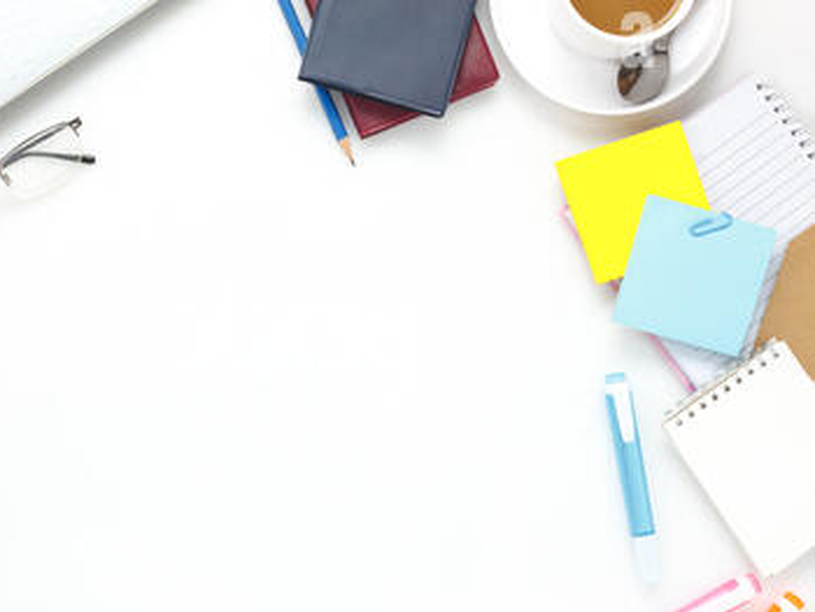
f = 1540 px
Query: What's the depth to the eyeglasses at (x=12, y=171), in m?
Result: About 0.929 metres
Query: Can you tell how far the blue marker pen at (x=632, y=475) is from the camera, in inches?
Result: About 35.9 inches
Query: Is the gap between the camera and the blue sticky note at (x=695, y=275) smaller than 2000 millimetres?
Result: Yes
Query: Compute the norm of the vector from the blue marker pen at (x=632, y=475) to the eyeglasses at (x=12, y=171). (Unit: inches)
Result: About 16.3 inches
